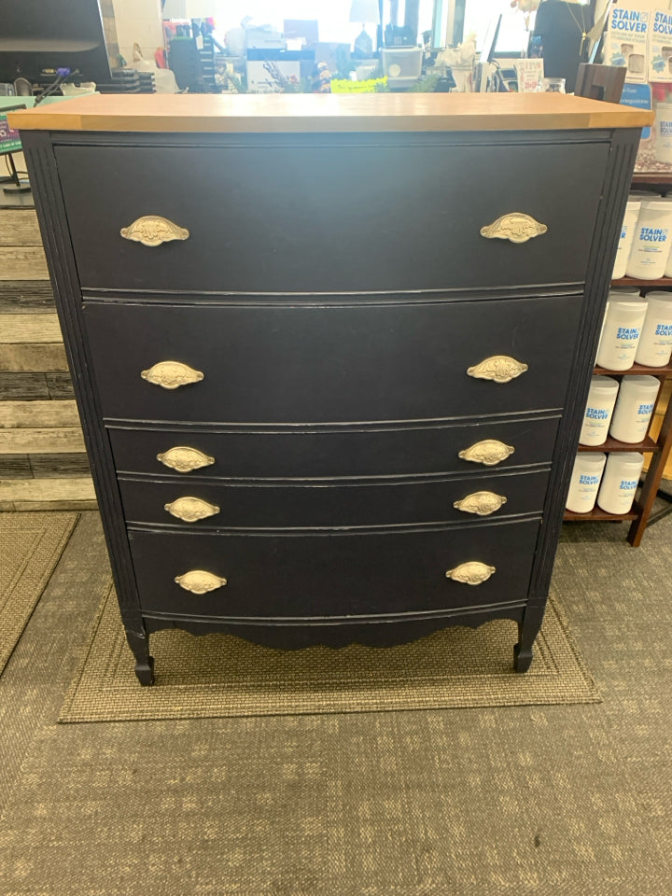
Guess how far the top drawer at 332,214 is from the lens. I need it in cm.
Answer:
138.8 centimetres
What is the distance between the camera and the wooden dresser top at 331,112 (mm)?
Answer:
1441 millimetres
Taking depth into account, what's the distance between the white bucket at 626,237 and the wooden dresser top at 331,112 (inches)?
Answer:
31.8 inches
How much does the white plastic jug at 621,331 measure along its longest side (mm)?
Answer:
166 millimetres
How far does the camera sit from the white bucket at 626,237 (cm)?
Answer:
195.1 centimetres
